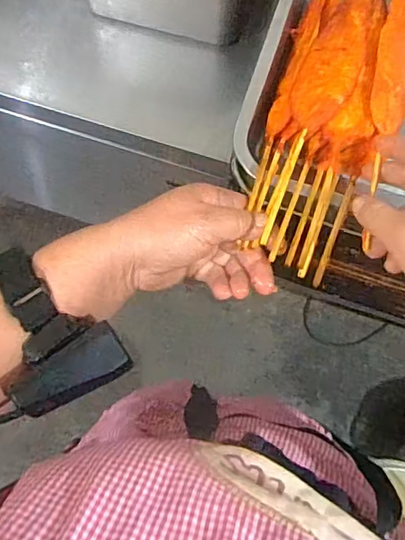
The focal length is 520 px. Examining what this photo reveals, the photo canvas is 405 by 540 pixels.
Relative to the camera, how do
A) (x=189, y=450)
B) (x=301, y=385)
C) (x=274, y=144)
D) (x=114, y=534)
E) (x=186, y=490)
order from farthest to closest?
1. (x=301, y=385)
2. (x=274, y=144)
3. (x=189, y=450)
4. (x=186, y=490)
5. (x=114, y=534)

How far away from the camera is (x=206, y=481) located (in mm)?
284

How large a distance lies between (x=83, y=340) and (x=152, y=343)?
3.345 ft

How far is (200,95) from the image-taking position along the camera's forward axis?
697mm

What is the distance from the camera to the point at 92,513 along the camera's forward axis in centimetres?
25.7

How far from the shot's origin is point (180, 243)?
1.108ft

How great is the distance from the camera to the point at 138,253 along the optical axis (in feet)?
1.109

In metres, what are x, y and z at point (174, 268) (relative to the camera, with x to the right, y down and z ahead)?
(-0.019, -0.001, 0.353)

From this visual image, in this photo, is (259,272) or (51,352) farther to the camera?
(259,272)

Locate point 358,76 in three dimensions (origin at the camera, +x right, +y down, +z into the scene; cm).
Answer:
(12.4, -15.3, 39.3)

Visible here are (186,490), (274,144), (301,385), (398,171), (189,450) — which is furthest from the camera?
(301,385)

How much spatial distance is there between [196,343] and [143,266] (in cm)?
103.8

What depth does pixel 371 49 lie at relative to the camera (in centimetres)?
40.4

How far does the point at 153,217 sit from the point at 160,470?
147mm

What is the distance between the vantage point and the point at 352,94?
0.386 metres

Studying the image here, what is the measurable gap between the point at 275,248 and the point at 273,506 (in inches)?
6.61

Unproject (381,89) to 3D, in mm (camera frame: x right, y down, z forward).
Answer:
(139, -140, 386)

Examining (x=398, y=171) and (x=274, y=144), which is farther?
(x=274, y=144)

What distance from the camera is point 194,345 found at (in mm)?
1366

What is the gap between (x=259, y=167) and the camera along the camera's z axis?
396 mm

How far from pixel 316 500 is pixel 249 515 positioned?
0.079 m

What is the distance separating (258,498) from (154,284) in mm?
150

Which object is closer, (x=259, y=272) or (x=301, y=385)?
(x=259, y=272)
